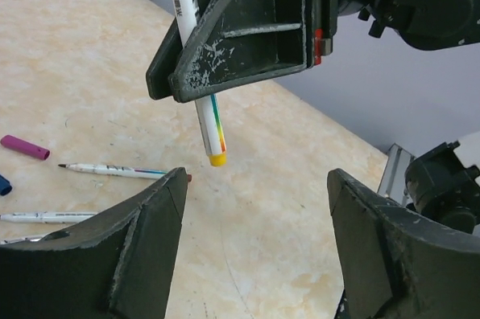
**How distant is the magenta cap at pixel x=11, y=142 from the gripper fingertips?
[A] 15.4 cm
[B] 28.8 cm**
[B] 28.8 cm

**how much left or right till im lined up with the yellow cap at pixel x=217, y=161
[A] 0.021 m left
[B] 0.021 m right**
[A] 0.021 m left

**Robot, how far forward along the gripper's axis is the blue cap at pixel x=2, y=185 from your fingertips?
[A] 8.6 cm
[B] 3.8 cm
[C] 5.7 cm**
[C] 5.7 cm

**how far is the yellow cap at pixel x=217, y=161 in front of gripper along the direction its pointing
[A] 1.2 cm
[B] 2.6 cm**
[A] 1.2 cm

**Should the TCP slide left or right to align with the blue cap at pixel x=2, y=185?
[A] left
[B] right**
[A] left

